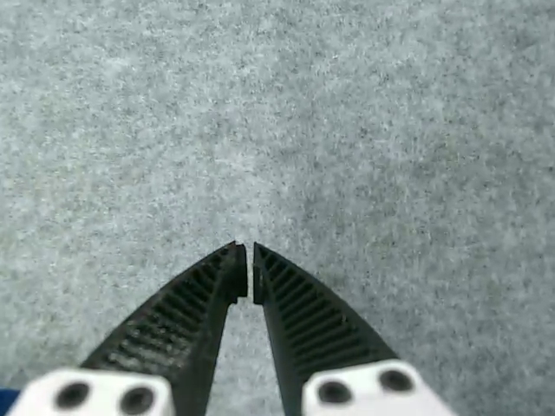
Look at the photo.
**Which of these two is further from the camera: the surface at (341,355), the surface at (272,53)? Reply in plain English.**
The surface at (272,53), by depth.

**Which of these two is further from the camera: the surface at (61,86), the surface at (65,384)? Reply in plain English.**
The surface at (61,86), by depth.

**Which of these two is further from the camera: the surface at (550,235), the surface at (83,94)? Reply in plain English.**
The surface at (83,94), by depth.

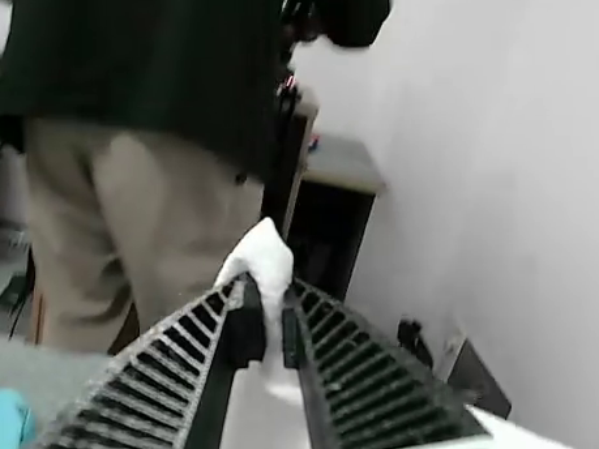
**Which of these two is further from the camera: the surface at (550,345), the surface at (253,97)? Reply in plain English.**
The surface at (550,345), by depth.

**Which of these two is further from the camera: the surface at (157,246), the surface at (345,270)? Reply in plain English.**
The surface at (345,270), by depth.

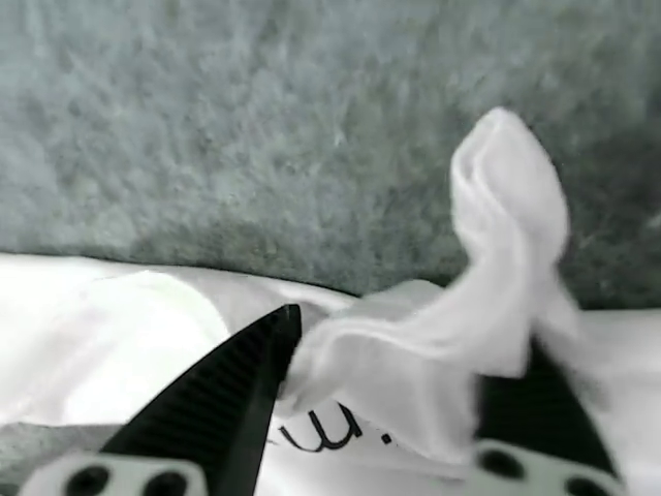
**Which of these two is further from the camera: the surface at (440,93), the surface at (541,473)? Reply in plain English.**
The surface at (440,93), by depth.

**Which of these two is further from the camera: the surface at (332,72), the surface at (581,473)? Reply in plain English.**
The surface at (332,72), by depth.

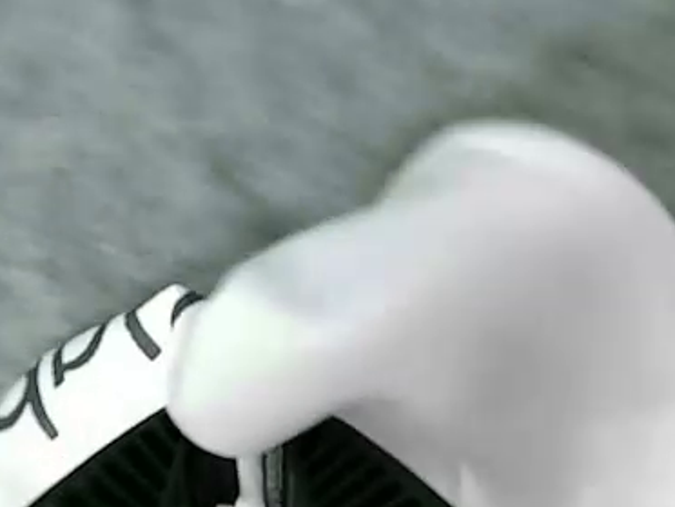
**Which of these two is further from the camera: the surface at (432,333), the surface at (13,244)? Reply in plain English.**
The surface at (13,244), by depth.

